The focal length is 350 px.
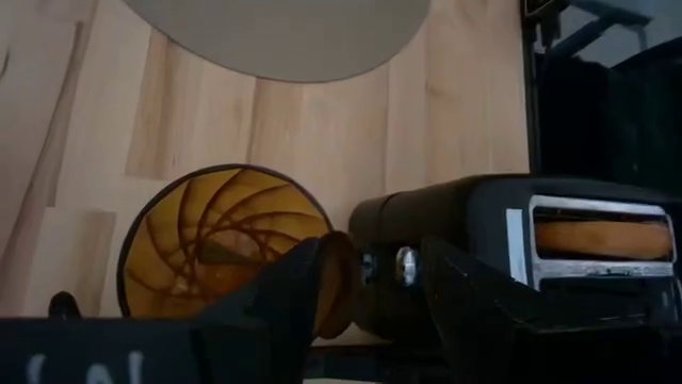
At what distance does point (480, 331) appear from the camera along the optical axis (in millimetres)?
70

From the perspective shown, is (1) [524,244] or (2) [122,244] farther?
(2) [122,244]

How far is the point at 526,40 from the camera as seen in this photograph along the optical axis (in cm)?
46.4

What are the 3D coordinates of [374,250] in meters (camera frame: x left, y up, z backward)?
(-0.024, -0.042, -0.267)

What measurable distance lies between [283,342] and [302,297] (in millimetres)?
15

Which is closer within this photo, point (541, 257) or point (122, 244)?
point (541, 257)

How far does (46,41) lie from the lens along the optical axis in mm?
265

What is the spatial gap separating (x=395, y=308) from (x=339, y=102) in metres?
0.209

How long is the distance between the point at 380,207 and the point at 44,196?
0.253 metres

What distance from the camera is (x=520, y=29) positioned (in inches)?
18.29

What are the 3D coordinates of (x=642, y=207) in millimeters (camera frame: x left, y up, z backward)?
(-215, -9, -245)

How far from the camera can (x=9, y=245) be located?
24.1 cm

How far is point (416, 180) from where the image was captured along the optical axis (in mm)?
370

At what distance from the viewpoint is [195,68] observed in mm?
303

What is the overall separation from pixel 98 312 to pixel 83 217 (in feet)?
0.236

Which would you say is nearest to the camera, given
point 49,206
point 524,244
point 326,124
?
point 524,244

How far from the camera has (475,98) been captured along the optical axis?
417 millimetres
